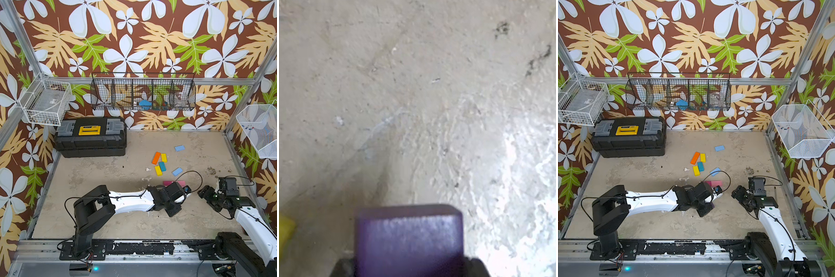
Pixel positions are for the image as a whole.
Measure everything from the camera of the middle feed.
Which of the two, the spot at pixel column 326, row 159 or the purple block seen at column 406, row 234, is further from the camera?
The spot at pixel column 326, row 159 is the farther one.

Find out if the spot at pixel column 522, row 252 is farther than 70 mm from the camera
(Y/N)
Y

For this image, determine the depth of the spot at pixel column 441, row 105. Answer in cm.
15.3 cm.

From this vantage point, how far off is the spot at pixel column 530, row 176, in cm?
Approximately 15.8 cm.

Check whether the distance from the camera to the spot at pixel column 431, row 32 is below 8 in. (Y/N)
Y

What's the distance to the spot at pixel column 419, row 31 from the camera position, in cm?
15.1 cm.

